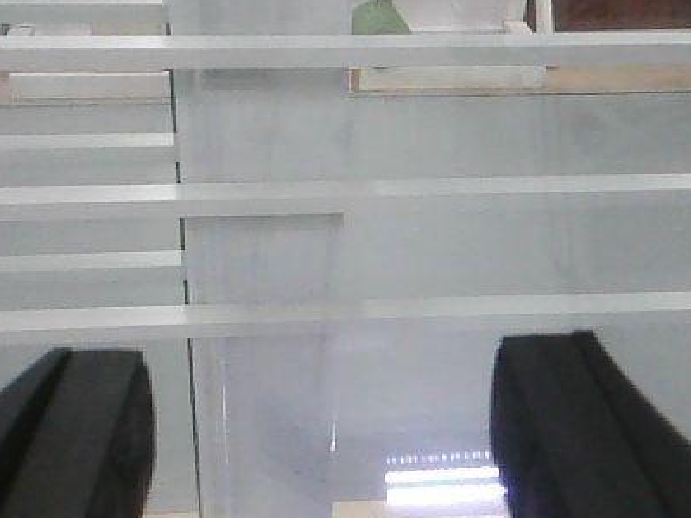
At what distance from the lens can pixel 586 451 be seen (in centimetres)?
9.5

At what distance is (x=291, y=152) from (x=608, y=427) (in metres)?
0.271

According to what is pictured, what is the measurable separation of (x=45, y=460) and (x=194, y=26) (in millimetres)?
258

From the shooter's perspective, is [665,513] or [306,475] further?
[306,475]

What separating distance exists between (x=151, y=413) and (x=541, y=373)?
0.174ft

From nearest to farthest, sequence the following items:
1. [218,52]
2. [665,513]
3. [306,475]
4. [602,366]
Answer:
[665,513] → [602,366] → [218,52] → [306,475]

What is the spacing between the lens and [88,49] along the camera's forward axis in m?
0.338

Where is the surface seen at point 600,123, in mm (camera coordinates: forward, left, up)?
(382, -114, 61)

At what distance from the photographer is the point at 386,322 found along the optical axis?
1.351 feet

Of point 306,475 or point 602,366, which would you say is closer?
point 602,366

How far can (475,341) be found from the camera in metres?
0.419

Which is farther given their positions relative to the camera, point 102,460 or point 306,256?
point 306,256

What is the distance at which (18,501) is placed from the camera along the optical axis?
90 mm

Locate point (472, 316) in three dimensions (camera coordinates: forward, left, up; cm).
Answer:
(40.2, -5.9, -2.7)

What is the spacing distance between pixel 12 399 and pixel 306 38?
26.7cm

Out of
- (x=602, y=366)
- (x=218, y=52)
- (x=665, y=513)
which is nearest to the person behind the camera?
(x=665, y=513)

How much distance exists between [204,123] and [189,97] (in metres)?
0.013

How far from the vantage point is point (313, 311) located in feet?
1.300

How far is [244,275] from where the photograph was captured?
387mm

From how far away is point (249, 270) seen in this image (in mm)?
386

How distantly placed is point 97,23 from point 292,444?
237 millimetres

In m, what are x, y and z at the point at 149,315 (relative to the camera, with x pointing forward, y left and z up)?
(0.400, 0.092, -0.026)

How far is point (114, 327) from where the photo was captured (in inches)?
15.78
